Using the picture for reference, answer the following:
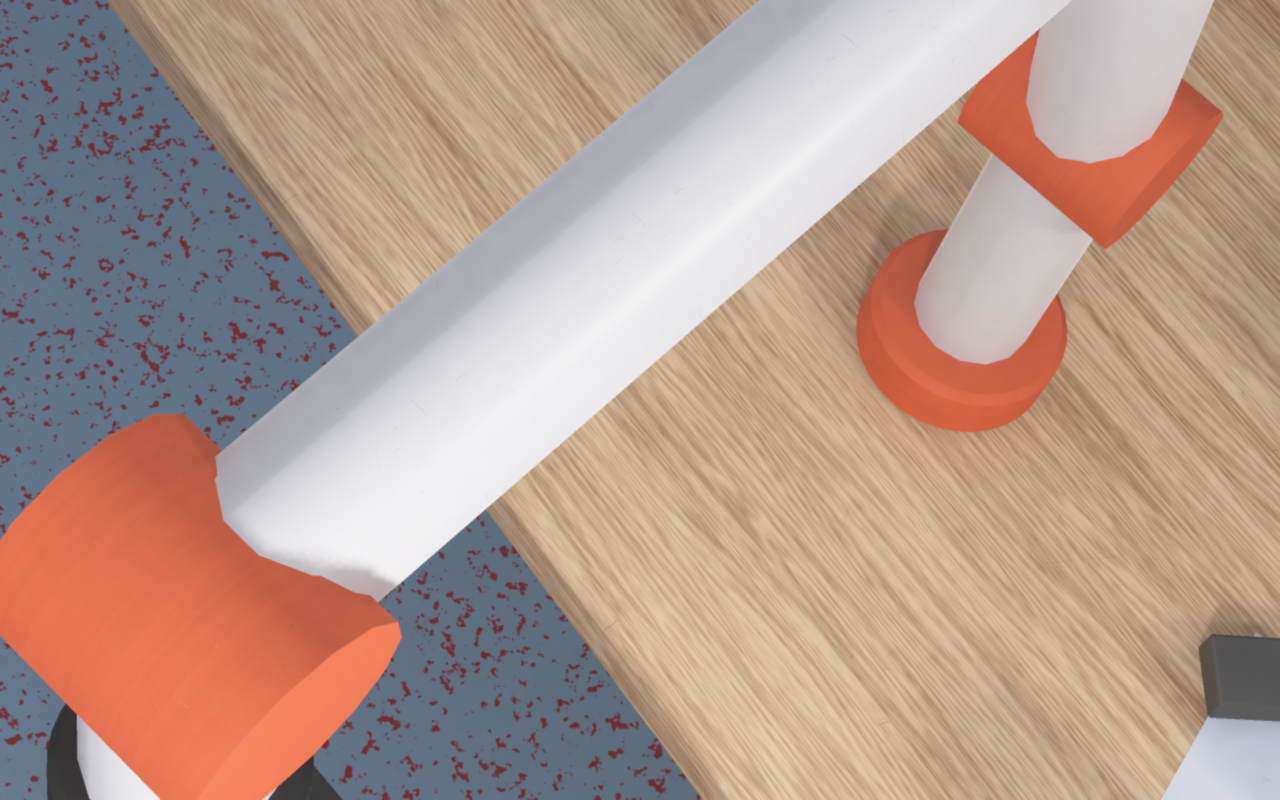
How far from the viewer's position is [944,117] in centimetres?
123.6

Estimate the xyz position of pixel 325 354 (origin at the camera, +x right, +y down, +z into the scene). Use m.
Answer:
(-0.242, -0.035, 1.832)

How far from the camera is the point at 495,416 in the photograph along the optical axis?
611 millimetres

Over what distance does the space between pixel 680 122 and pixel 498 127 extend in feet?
1.841

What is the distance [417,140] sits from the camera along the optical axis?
116.8 centimetres

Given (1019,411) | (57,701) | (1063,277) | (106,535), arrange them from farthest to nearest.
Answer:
1. (57,701)
2. (1019,411)
3. (1063,277)
4. (106,535)

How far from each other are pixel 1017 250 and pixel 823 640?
197 millimetres

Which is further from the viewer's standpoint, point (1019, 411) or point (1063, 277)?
point (1019, 411)

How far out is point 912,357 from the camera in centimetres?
112.0

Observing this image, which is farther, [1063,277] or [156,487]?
[1063,277]

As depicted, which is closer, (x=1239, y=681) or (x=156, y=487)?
(x=156, y=487)

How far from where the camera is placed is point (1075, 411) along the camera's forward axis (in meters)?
1.165

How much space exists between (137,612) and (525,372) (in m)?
0.115

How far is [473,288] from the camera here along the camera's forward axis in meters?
0.617

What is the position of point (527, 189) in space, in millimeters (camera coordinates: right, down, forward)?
(-55, -103, 1167)

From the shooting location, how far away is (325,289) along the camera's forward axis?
1.146 m

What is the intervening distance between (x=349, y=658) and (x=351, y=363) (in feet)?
0.250

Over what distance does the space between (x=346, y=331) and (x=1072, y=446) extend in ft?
2.691

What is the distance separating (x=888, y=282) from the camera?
44.80 inches

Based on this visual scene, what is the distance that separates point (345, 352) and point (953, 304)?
52.3cm

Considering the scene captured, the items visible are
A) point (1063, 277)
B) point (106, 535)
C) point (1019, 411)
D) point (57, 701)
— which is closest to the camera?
point (106, 535)

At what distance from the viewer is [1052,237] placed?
3.373 ft

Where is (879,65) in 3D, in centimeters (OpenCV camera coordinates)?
(6.4, -8.9, 63.5)
